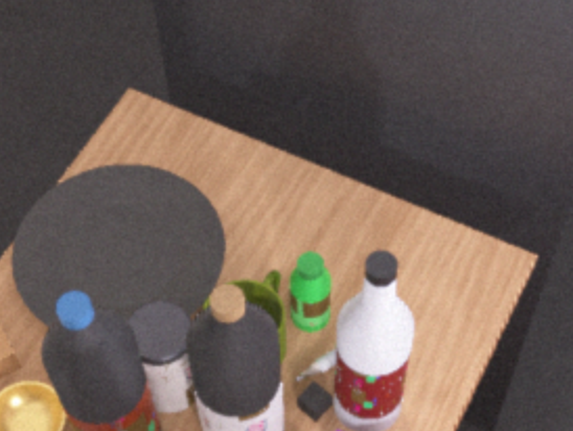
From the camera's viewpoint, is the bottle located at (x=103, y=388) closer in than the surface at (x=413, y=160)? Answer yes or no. Yes
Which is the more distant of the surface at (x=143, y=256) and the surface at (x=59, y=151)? The surface at (x=59, y=151)
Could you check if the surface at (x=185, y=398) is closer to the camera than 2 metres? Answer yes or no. Yes
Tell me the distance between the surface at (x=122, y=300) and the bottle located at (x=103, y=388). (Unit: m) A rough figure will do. 0.3 metres
